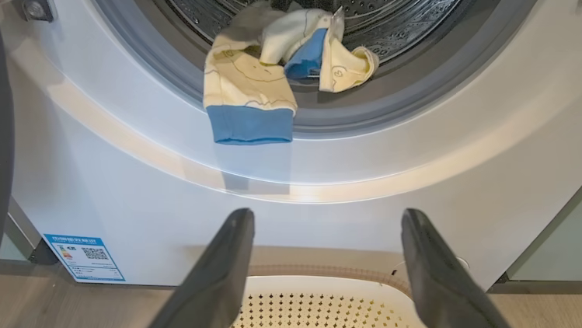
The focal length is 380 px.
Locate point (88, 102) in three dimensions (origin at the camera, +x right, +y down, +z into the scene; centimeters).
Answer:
(-17.3, -5.3, 34.2)

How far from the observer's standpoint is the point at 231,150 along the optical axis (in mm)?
379

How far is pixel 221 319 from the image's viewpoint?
79mm

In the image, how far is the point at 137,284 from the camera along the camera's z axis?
55.6cm

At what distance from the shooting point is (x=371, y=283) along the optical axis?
43.7 cm

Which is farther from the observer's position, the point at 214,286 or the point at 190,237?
the point at 190,237

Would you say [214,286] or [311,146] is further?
[311,146]

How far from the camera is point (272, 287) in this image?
452 mm

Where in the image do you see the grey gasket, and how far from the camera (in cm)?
(430, 82), 31.2 cm

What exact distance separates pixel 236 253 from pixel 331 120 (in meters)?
0.27

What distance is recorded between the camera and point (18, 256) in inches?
19.99

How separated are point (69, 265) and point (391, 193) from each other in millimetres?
425

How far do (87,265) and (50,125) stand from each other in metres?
0.24

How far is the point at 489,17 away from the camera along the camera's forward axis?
273 millimetres

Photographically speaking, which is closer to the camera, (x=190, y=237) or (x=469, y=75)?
(x=469, y=75)

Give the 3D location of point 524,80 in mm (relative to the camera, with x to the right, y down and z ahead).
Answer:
(198, -71, 303)

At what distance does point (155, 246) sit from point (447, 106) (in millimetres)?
370

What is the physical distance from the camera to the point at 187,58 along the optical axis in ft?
1.05
